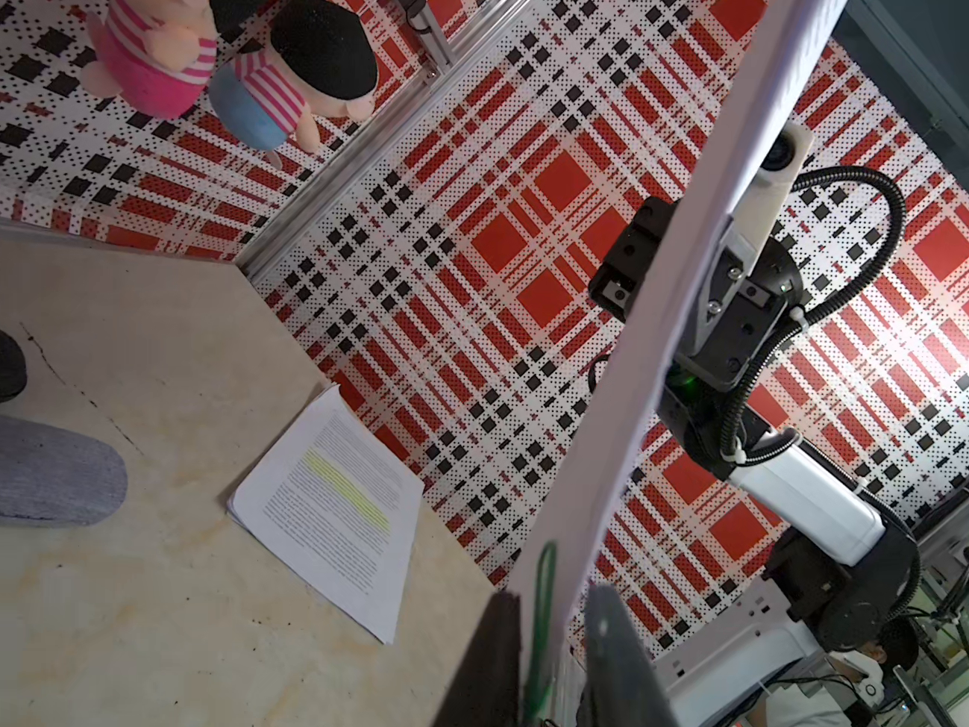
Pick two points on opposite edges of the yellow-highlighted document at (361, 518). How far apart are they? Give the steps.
Physical span ≈ 21.3 cm
Edge pixels: (275, 444), (408, 559)
Apparent span = √((408 − 275)² + (559 − 444)²) = 176 px
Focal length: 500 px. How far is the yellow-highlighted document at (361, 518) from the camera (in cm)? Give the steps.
Distance = focal length × physical span ÷ apparent span = 500 × 21.3 ÷ 176 = 60.5 cm
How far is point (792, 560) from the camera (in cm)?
46.5
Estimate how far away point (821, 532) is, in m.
0.43
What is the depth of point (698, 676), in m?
0.48
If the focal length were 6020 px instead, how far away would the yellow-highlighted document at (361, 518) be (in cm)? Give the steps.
Distance = focal length × physical span ÷ apparent span = 6020 × 21.3 ÷ 176 = 728.6 cm
